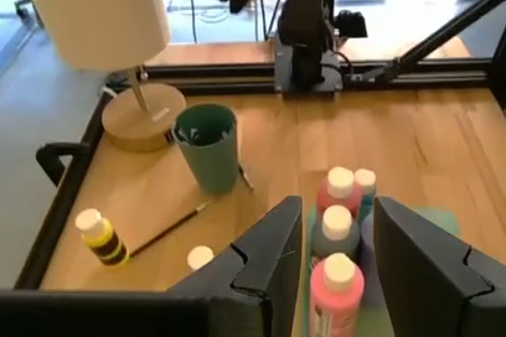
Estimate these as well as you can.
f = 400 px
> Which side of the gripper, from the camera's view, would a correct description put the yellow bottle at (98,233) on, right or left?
Left
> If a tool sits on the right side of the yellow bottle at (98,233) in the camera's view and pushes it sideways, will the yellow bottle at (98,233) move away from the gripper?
Yes
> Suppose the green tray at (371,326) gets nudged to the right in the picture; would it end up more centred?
No
